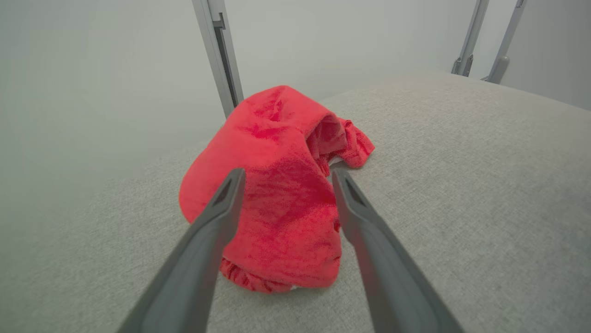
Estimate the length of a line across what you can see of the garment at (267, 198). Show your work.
Physical size ≈ 12.9 cm
Endpoints: (242, 286), (298, 92)
Apparent size = √((298 - 242)² + (286 - 92)²) = 202 px
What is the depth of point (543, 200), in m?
0.191
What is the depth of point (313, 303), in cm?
14.3
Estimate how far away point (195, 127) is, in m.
0.582
